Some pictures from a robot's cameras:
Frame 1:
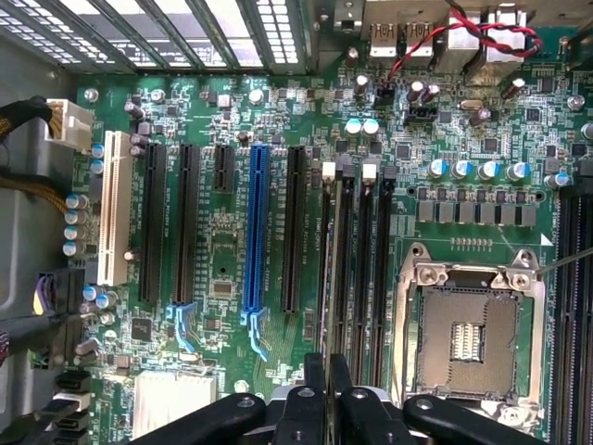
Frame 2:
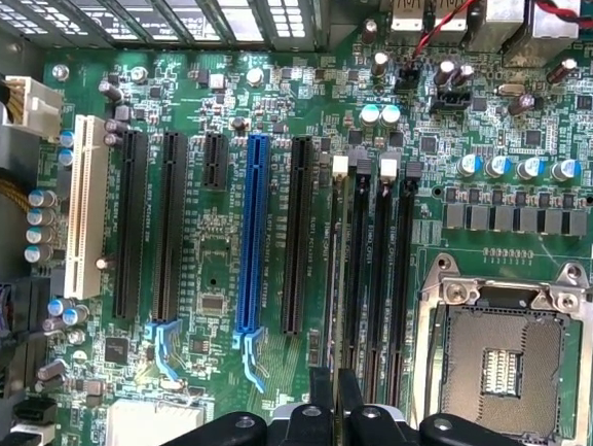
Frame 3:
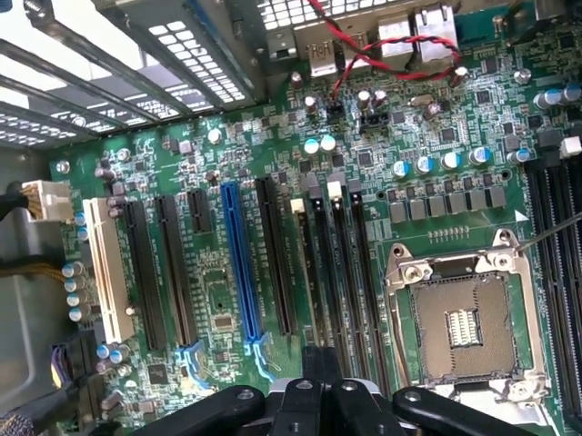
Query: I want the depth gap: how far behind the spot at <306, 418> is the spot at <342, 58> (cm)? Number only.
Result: 10.9
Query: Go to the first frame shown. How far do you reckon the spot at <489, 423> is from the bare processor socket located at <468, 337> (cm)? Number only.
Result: 12.1
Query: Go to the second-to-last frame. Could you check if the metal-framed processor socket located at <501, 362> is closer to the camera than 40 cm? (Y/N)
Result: Y
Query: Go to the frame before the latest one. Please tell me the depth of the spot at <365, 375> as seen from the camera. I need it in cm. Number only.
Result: 18.6
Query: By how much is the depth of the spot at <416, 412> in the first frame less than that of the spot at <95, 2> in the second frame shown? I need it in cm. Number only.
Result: 7.5
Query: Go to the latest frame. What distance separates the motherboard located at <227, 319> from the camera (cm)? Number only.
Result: 21.5
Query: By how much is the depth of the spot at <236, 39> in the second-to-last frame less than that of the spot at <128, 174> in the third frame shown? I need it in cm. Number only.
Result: 3.0
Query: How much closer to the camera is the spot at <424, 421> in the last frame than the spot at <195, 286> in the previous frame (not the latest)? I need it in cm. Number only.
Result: 11.4
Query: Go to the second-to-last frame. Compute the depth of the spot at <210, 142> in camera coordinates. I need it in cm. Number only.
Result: 19.0
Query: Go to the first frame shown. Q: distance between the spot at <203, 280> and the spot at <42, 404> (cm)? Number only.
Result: 12.2
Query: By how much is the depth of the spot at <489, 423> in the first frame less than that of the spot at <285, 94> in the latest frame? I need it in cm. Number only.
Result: 12.2
